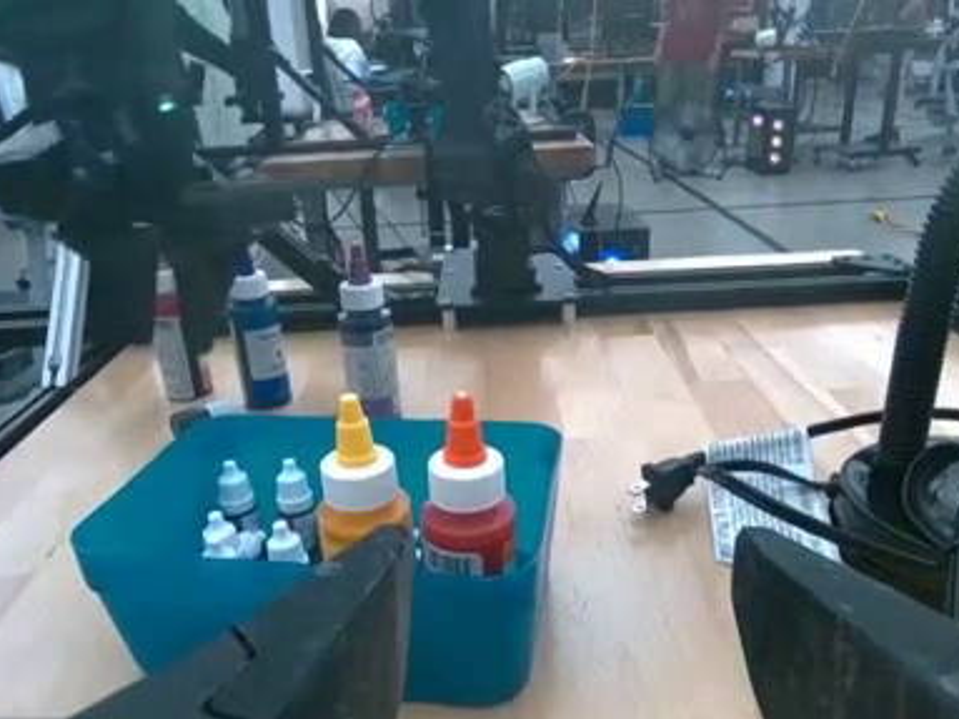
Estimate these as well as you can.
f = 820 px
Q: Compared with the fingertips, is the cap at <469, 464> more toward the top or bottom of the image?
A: Top
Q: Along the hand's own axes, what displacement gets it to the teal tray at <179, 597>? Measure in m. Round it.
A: 0.13 m to the left, 0.10 m down, 0.16 m forward
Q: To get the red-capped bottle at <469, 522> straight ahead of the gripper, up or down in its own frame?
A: Down
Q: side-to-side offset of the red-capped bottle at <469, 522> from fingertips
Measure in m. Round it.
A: 0.02 m to the left
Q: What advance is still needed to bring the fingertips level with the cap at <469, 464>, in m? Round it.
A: 0.16 m
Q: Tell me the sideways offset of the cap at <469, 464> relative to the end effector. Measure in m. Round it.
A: 0.02 m to the left
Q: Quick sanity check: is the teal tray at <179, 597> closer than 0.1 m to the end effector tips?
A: No
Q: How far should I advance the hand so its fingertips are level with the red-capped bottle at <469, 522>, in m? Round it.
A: 0.15 m
